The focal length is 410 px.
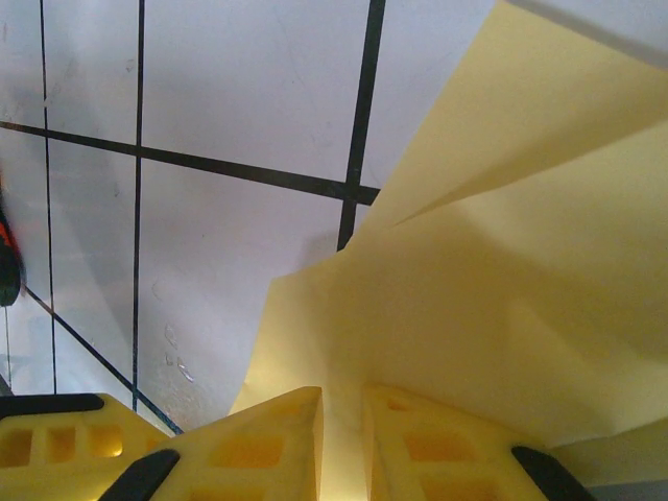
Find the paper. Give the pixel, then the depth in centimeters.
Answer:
(501, 261), 6.9 centimeters

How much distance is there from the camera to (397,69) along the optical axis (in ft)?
0.270

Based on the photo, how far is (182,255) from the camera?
0.459ft

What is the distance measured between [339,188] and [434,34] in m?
0.036

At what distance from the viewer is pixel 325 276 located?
0.322 ft

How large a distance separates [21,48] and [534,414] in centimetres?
29.1

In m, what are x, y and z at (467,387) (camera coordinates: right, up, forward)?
(0.024, -0.024, 0.075)

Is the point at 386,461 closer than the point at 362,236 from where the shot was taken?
Yes

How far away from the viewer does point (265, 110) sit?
0.352 feet

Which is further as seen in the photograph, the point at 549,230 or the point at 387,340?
the point at 387,340

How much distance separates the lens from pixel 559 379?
6.6 centimetres

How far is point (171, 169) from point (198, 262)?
0.033m

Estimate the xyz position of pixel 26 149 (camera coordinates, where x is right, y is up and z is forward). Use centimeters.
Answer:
(-17.7, 6.0, 23.5)

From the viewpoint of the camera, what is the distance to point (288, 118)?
4.03 inches

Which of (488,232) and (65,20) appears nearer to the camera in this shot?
(488,232)

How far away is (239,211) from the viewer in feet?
0.388

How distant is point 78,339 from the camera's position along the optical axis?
213mm

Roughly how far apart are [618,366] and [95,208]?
195 millimetres
